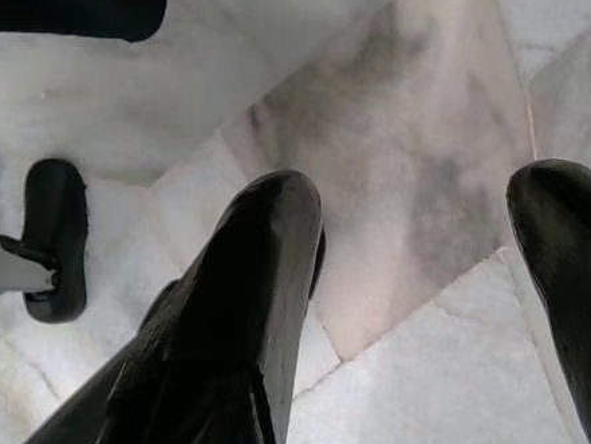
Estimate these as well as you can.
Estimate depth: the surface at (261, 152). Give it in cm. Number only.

64.2

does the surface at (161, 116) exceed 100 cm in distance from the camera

No

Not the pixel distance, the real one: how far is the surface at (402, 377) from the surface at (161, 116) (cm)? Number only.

42.4

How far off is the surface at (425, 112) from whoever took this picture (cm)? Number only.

62.1

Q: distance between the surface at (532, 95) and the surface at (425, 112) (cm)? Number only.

12.8

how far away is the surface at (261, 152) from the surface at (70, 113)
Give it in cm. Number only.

22.9

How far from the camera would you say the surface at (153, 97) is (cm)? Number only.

64.4

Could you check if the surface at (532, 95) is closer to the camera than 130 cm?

Yes

